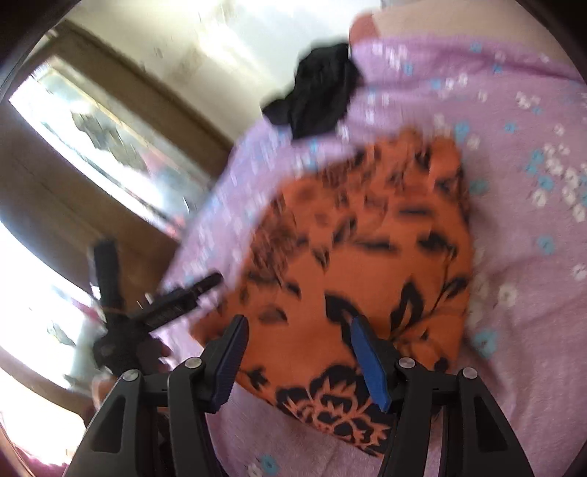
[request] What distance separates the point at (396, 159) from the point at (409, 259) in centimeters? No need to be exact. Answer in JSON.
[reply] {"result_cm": 12}
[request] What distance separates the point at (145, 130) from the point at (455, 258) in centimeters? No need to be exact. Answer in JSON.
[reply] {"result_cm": 118}
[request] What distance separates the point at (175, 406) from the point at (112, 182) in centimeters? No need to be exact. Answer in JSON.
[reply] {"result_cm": 105}
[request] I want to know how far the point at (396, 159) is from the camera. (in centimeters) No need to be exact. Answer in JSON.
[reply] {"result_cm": 19}
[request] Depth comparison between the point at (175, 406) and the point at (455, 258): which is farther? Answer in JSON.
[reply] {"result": "point at (455, 258)"}
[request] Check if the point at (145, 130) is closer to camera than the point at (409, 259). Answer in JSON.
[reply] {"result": false}
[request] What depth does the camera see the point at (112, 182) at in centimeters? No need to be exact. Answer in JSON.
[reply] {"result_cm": 68}
